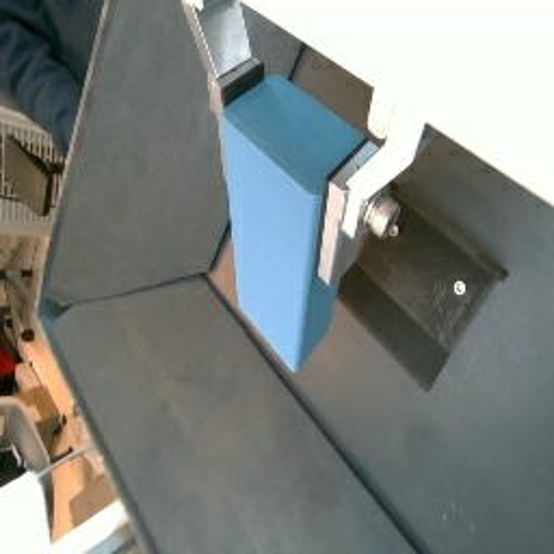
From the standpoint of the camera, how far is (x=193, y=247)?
1.587 feet

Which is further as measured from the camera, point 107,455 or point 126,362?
point 126,362

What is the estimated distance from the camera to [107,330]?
0.477 metres

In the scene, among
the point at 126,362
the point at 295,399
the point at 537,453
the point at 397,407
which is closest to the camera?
the point at 537,453

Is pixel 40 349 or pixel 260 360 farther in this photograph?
pixel 40 349

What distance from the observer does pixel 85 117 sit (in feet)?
1.356

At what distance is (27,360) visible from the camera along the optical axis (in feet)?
7.842

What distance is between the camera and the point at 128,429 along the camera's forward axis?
0.416m

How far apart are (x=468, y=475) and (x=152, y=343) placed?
1.285 feet

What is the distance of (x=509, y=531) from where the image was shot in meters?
0.317

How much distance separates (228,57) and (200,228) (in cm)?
35.4

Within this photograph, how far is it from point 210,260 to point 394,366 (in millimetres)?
272

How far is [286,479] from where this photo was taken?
1.266 feet

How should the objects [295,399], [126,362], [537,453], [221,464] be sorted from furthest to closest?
[126,362] → [295,399] → [221,464] → [537,453]

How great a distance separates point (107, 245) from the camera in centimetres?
47.2

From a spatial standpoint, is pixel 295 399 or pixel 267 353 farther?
pixel 267 353

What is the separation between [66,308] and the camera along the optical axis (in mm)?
507

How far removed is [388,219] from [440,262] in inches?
10.48

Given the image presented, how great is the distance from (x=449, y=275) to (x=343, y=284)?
4.09 inches

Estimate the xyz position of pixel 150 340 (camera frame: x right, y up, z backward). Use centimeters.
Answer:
(-16.6, -6.6, -46.6)

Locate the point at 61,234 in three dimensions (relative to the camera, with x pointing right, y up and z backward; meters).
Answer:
(-0.287, 0.044, -0.460)

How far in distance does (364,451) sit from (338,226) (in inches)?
13.12

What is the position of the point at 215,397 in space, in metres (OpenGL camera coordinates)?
(-0.070, -0.115, -0.429)
